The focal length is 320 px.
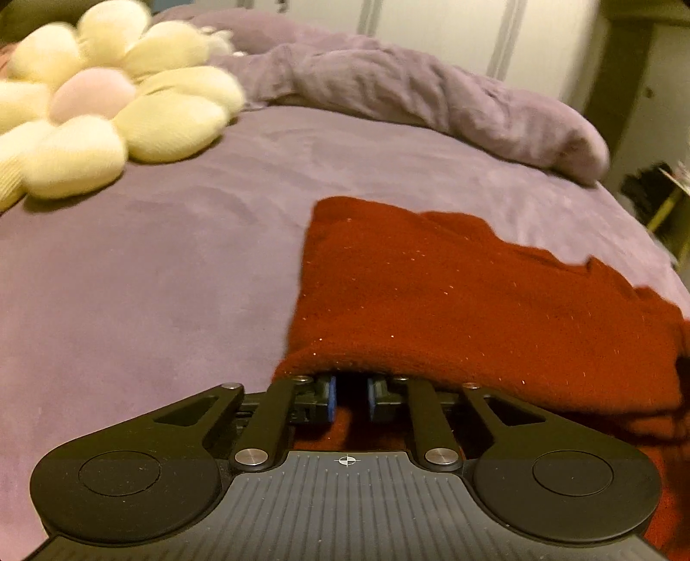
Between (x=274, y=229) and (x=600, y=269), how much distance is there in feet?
1.206

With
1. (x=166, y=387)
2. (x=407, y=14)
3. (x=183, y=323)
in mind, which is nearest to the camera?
(x=166, y=387)

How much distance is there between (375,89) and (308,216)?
1.580 feet

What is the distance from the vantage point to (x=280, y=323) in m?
0.207

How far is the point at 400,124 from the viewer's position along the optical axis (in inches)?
25.68

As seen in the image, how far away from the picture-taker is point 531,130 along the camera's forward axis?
0.589 m

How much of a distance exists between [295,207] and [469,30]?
1.866m

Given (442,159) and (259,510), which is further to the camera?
(442,159)

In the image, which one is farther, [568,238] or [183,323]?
[568,238]

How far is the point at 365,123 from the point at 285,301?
0.530 meters

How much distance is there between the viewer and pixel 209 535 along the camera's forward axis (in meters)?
0.037

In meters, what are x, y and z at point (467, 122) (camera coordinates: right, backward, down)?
(0.270, -0.611, -0.357)

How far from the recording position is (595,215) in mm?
504

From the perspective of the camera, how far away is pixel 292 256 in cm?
25.8

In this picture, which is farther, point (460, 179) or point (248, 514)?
point (460, 179)

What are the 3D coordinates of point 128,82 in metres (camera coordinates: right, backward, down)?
(-0.378, -0.382, -0.353)

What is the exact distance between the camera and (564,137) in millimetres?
562

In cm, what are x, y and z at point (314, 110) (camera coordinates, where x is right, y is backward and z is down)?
(-6.8, -63.9, -38.6)

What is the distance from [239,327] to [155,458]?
0.484 feet

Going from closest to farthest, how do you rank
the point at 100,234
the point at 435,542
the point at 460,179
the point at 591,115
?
the point at 435,542
the point at 100,234
the point at 460,179
the point at 591,115

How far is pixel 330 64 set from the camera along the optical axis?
591mm

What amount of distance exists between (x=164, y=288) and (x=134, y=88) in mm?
454

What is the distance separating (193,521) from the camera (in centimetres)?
3.9
